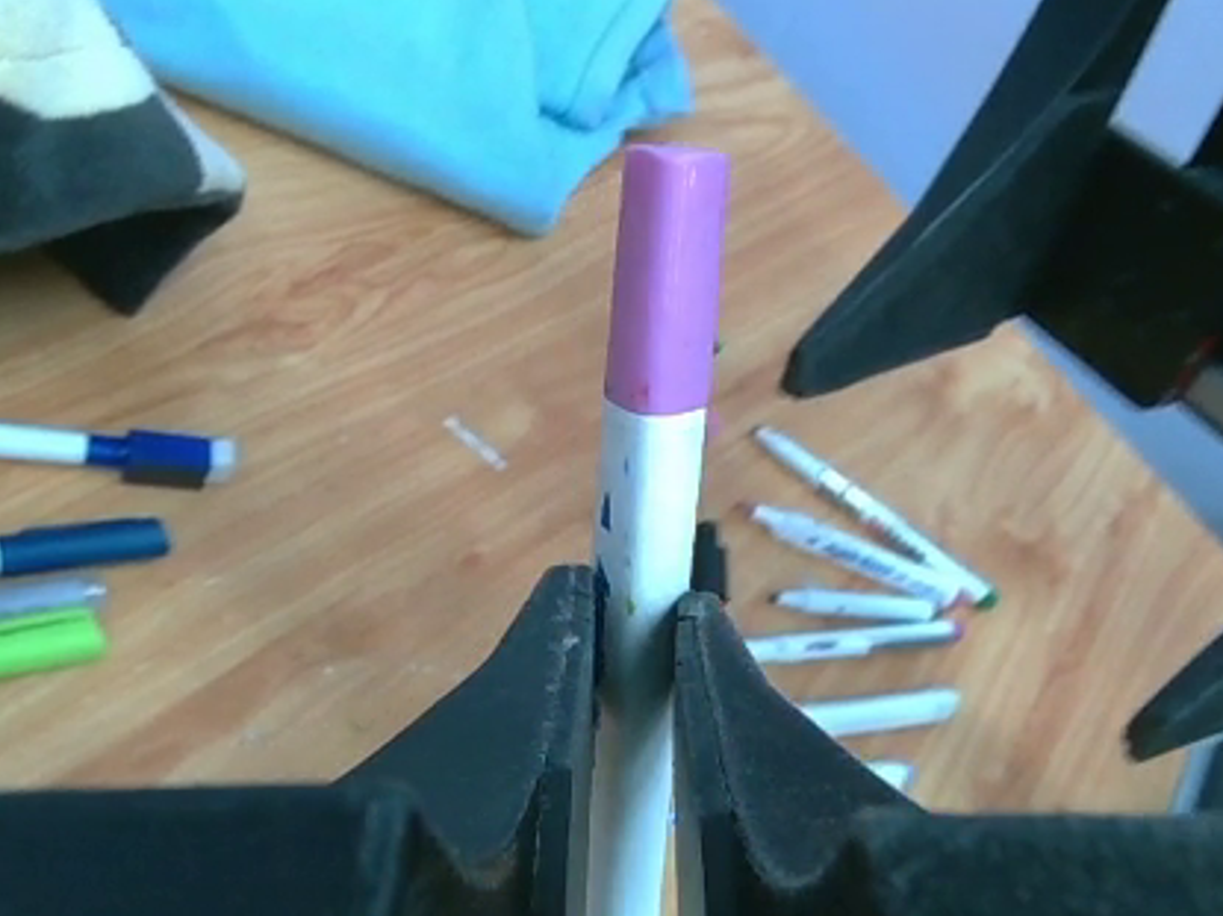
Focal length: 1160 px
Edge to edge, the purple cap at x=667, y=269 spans 0.5 in.
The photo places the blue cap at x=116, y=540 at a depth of 11.9 in.
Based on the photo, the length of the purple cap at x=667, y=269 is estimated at 1.2 in.
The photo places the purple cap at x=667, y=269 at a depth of 5.1 in.
